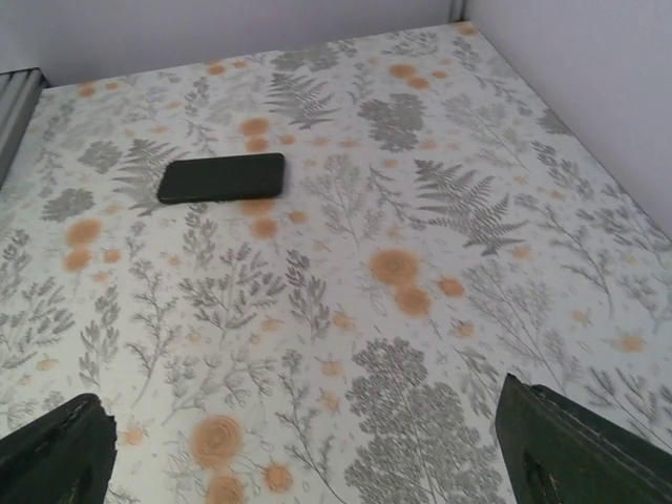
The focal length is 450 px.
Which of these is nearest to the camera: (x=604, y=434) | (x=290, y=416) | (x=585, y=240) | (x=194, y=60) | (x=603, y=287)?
(x=604, y=434)

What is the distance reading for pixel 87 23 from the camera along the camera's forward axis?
69.1 centimetres

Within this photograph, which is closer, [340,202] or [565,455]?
[565,455]

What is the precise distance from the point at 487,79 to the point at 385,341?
1.447 ft

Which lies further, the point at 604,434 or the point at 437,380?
the point at 437,380

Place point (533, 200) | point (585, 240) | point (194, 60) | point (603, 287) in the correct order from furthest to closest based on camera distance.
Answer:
point (194, 60) > point (533, 200) > point (585, 240) > point (603, 287)

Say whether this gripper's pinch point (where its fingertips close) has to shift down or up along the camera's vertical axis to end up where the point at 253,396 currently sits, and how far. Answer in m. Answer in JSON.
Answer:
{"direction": "down", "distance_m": 0.081}

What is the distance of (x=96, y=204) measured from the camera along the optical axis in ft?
1.676

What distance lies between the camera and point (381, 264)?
44.1 centimetres

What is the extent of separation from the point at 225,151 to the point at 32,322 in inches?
11.42

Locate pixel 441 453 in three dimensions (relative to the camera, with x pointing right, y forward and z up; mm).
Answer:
(76, 329, -145)

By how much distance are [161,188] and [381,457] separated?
1.234 ft

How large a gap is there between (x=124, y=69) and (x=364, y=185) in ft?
1.720

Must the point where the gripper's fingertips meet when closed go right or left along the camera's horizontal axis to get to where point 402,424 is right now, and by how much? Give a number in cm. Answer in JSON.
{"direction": "right", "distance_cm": 5.5}

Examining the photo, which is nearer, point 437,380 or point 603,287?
point 437,380

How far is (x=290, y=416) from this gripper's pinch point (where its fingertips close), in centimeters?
27.1

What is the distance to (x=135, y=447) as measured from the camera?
0.333m

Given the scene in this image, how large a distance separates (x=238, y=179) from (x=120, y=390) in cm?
26.1

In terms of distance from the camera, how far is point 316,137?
0.573 metres

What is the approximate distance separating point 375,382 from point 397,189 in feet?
0.749

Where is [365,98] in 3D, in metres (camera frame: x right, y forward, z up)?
(0.040, 0.627, 0.212)

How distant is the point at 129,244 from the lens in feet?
1.536

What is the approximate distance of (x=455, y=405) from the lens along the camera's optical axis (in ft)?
1.148

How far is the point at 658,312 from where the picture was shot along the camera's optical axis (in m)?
0.398

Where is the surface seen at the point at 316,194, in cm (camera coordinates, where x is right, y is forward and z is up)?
(-2.3, 50.7, 6.4)

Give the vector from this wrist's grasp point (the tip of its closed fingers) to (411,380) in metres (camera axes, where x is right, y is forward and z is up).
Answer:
(0.064, 0.269, -0.068)

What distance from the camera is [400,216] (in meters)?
0.480
